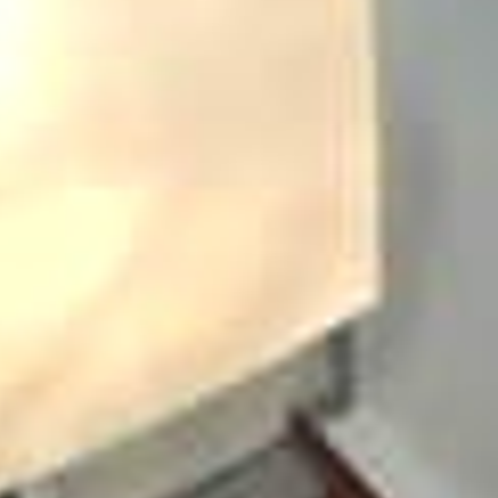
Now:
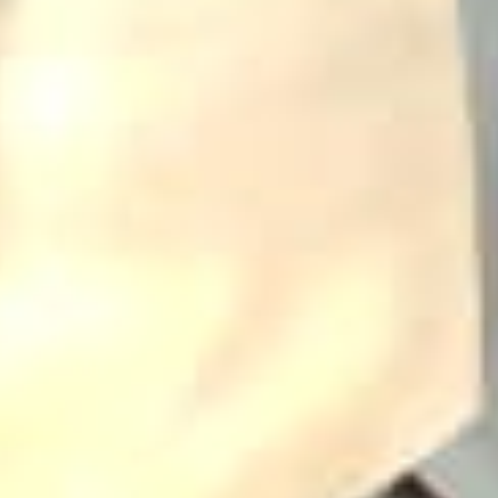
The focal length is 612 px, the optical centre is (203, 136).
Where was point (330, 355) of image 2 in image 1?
[237, 211]
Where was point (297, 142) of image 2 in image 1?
[218, 18]
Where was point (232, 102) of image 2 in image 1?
out of view
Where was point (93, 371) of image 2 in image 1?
[43, 180]
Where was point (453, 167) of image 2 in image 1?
[347, 67]
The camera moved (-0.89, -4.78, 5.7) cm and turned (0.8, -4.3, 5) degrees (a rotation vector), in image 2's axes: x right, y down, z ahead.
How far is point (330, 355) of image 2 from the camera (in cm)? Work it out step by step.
Same point in image 1: (237, 211)
Lens distortion: too large to triangulate
Estimated depth ~ 22.7 cm
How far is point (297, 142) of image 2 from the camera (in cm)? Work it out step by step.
Same point in image 1: (218, 18)
Lens distortion: small
Without the rotation = (218, 18) rotated by (-0.8, 4.3, -5) degrees = (254, 24)
Shift in y = 24 - 142 = -118 px
Pixels from centre = 24 - 136 = -112 px
Depth = (focal length * move down - pixels from centre * move ahead) / shift = (612 * (-4.78) - (-112) * 5.7) / (-118) = (-2925.36 - (-638.4)) / (-118) = -2286.96 / (-118) = 19.4 cm
